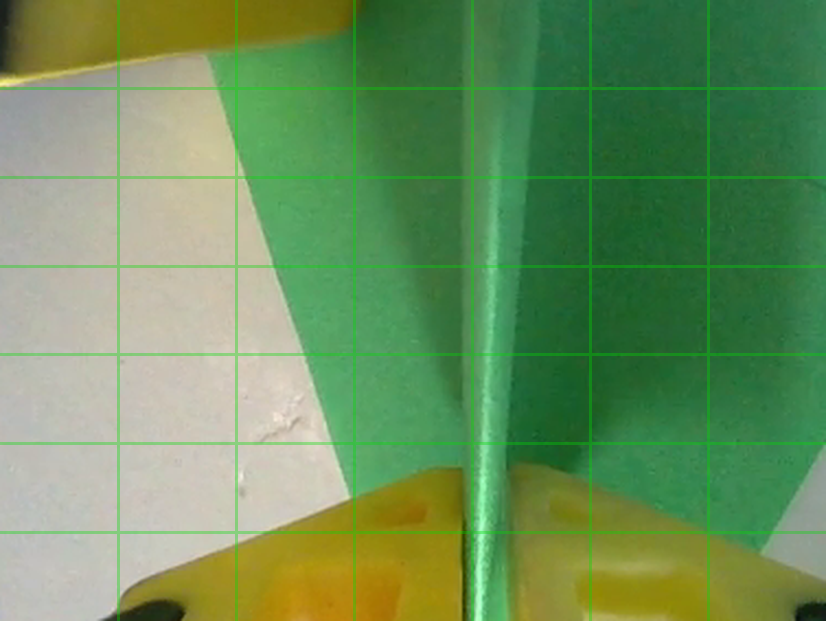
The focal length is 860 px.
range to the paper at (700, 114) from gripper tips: 4.9 cm.
